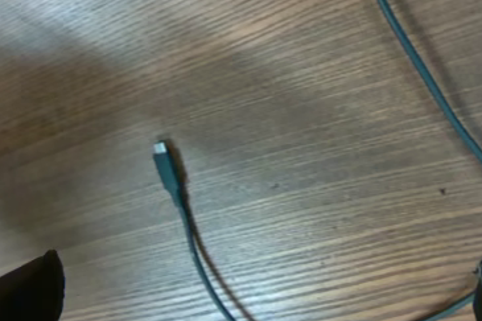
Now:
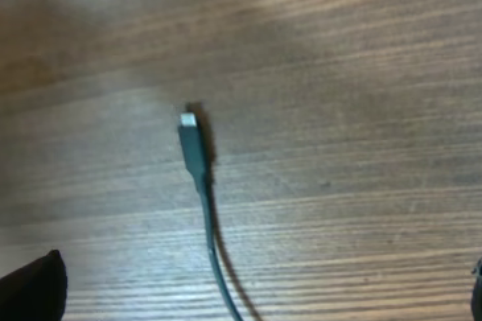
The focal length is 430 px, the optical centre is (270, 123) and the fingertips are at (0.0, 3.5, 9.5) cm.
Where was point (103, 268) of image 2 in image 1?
[113, 283]
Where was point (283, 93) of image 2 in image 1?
[228, 116]
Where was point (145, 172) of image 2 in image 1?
[134, 195]
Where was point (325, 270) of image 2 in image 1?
[288, 259]
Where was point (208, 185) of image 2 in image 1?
[184, 199]
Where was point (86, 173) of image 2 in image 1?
[89, 203]
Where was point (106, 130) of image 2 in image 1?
[99, 166]
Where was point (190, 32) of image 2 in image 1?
[152, 79]
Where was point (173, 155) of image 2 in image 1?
[153, 178]
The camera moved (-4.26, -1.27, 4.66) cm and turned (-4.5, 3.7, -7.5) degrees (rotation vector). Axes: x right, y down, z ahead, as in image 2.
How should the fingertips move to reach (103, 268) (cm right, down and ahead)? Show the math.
Same point in image 1: (113, 283)
Lens distortion: small
Without the rotation = (113, 283) rotated by (4.5, -3.7, 7.5) degrees = (67, 226)
Disparity in y = 226 - 268 = -42 px
Pixels from centre = 226 - 123 = 103 px
Depth = (focal length * move down - pixels from centre * move ahead) / disparity = (430 * (-1.27) - 103 * 4.66) / (-42) = (-546.1 - 479.98) / (-42) = -1026.08 / (-42) = 24.4 cm
Right of the camera ≈ -9.6 cm
Down from the camera ≈ 8.4 cm
From the fingertips = (right, down, depth) - fingertips = (-9.6, 8.4, 24.4) - (0.0, 3.5, 9.5) = (-9.6, 4.9, 14.9) cm
Between the fingers? no
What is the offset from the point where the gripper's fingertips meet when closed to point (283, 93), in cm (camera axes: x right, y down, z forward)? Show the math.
Same point in image 1: (228, 116)
Lens distortion: small
Without the rotation = (228, 116) rotated by (4.5, -3.7, 7.5) degrees = (203, 75)
Disparity in x = 203 - 283 = -80 px
Pixels from centre = 203 - 270 = -67 px
Depth = (focal length * move right - pixels from centre * move ahead) / disparity = (430 * (-4.26) - (-67) * 4.66) / (-80) = (-1831.8 - (-312.22)) / (-80) = -1519.58 / (-80) = 19.0 cm
Right of the camera = (x - centre x) * depth / focal length = (283 - 270) * 19.0 / 430 = 0.6 cm
Down from the camera = (y - centre y) * depth / focal length = (93 - 123) * 19.0 / 430 = -1.3 cm
From the fingertips = (right, down, depth) - fingertips = (0.6, -1.3, 19.0) - (0.0, 3.5, 9.5) = (0.6, -4.8, 9.5) cm
Between the fingers? no
